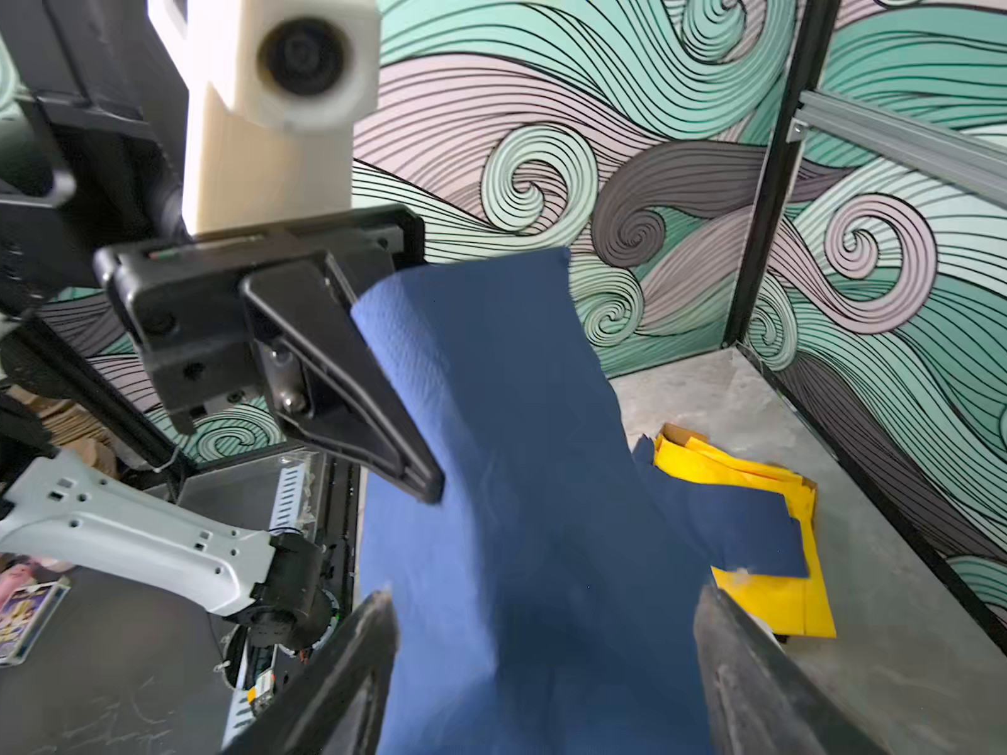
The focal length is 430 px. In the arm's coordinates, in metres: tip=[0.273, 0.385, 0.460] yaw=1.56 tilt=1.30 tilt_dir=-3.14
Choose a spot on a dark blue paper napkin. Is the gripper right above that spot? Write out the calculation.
Dark blue paper napkin: at (510, 425)
Going straight down, the gripper lands: below the picture
Gap right in the picture: about -0.009 m
Gap up in the picture: about 0.049 m
Picture right, in the arm's axes = (cos(yaw), sin(yaw)) = (cos(1.56), sin(1.56)) = (0.011, 1.000)
Picture up, in the arm's axes = (-sin(yaw), cos(yaw)) = (-1.000, 0.011)
Move = gap right * picture right + gap up * picture up = -0.009 * (0.011, 1.000) + 0.049 * (-1.000, 0.011) = (-0.049, -0.008) m
Target = tip + move = (0.273, 0.385) + (-0.049, -0.008) = (0.224, 0.377) m
Distance to move = sqrt((-0.049)^2 + (-0.008)^2) = 0.050 m
Lined up (within 0.02 m)? 0.050 >= 0.02, so no
